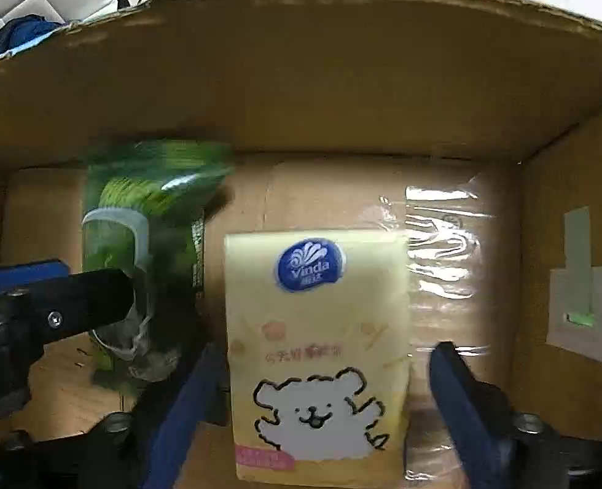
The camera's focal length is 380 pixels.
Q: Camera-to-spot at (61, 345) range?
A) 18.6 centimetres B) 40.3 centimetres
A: A) 18.6 centimetres
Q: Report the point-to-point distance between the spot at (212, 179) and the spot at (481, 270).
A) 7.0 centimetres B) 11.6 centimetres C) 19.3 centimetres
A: B) 11.6 centimetres
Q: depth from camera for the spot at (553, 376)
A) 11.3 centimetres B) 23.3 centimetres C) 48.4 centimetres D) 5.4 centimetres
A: A) 11.3 centimetres
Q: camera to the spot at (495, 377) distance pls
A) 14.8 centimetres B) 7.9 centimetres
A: A) 14.8 centimetres
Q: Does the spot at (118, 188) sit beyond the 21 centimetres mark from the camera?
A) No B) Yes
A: A) No
